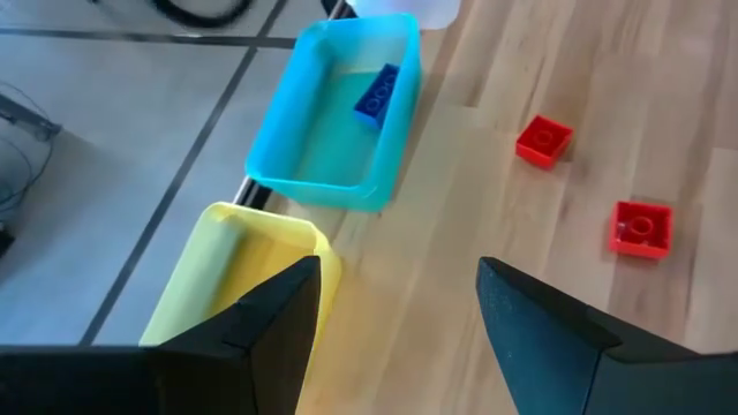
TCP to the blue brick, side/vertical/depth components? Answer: Seen from the gripper's frame, the fingertips reach the blue brick by moving 1.2 centimeters left, 2.5 centimeters up and 28.0 centimeters forward.
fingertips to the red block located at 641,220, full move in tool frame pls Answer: Measured from the fingertips in the gripper's own frame, the red block located at 641,220 lies 17.2 centimeters right, 3.6 centimeters down and 13.8 centimeters forward.
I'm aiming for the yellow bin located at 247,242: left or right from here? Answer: Measured against the claw, the yellow bin lies left.
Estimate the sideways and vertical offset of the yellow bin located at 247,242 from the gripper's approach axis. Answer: The in-plane displacement from the gripper axis to the yellow bin located at 247,242 amounts to 13.5 centimeters left and 10.1 centimeters down.
